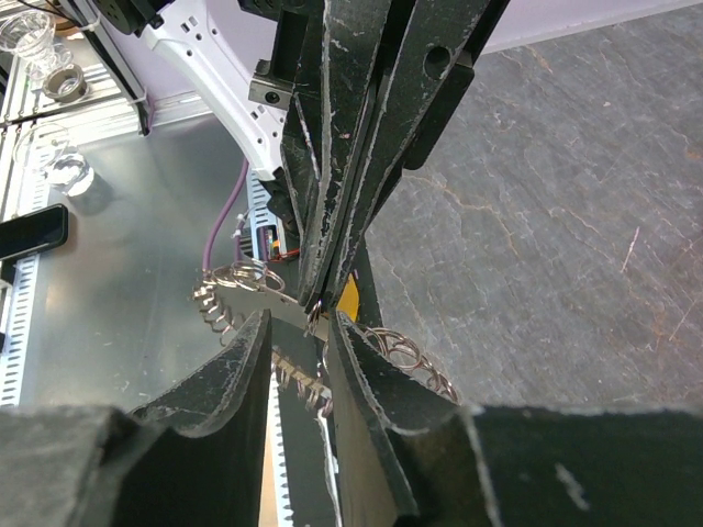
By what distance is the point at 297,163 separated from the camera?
184 millimetres

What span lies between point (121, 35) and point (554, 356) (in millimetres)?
745

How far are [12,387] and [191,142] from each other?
1.460ft

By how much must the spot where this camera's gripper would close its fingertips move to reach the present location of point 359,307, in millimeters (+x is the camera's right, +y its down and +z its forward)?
(26, 39, 459)

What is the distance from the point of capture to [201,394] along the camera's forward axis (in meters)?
0.082

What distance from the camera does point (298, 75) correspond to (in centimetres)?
16.8

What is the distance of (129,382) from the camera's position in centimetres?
58.5

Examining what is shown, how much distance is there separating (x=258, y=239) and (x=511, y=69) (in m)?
0.470

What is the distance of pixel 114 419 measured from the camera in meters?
0.033

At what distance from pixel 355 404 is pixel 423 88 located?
9.8 centimetres

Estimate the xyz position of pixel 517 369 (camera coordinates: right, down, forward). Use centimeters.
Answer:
(18.7, 12.1, 55.7)

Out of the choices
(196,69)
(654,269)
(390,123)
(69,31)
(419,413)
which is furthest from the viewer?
(69,31)

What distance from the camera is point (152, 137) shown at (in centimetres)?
76.6

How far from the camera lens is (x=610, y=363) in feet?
1.810

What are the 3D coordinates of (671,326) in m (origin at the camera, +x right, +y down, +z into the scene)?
(0.357, 0.071, 0.564)

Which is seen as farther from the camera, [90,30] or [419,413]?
[90,30]

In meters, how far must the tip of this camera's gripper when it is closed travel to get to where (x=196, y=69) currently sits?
0.396

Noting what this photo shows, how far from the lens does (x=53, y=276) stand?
667 millimetres

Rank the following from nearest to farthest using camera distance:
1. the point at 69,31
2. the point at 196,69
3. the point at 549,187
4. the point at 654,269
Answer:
the point at 196,69, the point at 654,269, the point at 549,187, the point at 69,31

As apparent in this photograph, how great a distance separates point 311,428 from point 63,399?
1.093ft

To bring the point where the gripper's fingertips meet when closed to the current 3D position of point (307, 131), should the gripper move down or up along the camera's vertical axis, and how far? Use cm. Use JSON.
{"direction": "up", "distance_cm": 6.5}

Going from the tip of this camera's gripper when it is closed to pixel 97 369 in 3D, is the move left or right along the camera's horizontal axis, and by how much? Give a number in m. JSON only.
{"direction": "left", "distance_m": 0.321}

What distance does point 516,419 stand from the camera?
0.115 feet

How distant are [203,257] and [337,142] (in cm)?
55.7

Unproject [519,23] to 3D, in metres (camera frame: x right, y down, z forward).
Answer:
(0.264, -0.383, 0.779)

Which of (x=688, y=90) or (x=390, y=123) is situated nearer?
(x=390, y=123)

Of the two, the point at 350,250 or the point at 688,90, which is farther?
the point at 688,90
